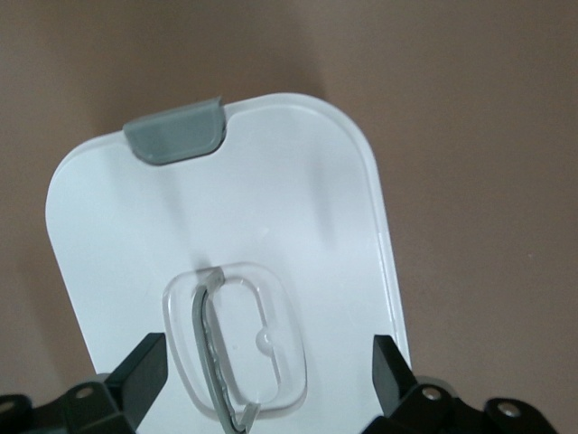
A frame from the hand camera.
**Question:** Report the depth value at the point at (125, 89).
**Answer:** 0.37 metres.

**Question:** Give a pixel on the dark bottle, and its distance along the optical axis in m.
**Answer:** Can't see any dark bottle.

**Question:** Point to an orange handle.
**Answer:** Not in the image.

